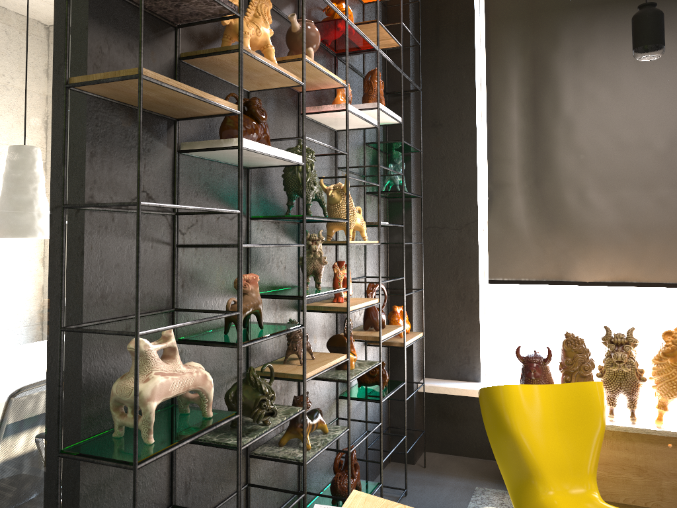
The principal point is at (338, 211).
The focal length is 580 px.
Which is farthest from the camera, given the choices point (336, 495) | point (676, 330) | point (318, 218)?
point (676, 330)

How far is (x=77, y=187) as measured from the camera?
67.3 inches

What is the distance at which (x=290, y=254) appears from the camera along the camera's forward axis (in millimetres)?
2897

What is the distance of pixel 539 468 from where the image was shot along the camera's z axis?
9.39 feet

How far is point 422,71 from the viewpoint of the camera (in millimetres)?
4662

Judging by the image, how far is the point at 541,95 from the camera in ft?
14.1

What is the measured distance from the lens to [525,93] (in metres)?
4.38

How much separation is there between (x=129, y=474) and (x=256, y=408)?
0.44m

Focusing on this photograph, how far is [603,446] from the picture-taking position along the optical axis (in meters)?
3.50

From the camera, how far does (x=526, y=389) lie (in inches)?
118

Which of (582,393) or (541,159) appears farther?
(541,159)

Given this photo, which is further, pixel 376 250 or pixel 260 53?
pixel 376 250

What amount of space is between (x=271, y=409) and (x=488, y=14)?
3.56 meters

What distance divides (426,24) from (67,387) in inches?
153

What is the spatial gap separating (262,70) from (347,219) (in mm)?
928

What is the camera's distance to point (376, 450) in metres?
3.82

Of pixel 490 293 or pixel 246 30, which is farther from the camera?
pixel 490 293

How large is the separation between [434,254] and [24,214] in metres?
3.39

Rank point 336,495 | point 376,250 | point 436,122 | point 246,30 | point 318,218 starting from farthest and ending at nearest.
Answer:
1. point 436,122
2. point 376,250
3. point 336,495
4. point 318,218
5. point 246,30

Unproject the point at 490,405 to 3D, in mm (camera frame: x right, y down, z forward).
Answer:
(778, 995, 2999)

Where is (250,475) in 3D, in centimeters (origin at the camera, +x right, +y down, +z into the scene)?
(-37, 113, 250)

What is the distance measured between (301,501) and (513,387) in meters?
1.21

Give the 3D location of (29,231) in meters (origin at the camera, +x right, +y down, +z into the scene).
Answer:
(-0.84, 0.05, 1.60)
